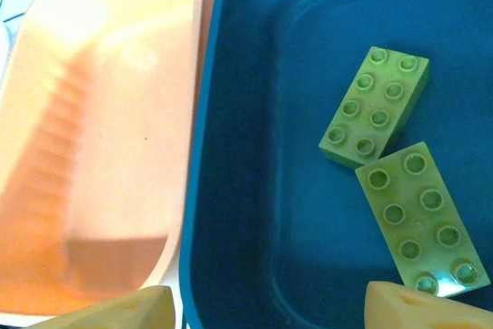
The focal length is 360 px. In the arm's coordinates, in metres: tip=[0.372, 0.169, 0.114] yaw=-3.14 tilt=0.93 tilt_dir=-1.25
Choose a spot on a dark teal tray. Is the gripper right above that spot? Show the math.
Dark teal tray: at (278, 130)
Where the gripper would land: (345, 311)
Offset right in the image ≈ -0.029 m
Offset up in the image ≈ 0.104 m
Image right, in the arm's axes = (cos(yaw), sin(yaw)) = (cos(-3.14), sin(-3.14)) = (-1.000, -0.002)
Image up, in the arm's axes = (-sin(yaw), cos(yaw)) = (0.002, -1.000)
Move = offset right × image right + offset up × image up = -0.029 × (-1.000, -0.002) + 0.104 × (0.002, -1.000) = (0.029, -0.104) m
Target = tip + move = (0.372, 0.169) + (0.029, -0.104) = (0.401, 0.065) m
Length of the move = √(0.029² + (-0.104)²) = 0.108 m
Lined up (within 0.02 m)? 0.108 ≥ 0.02, so no
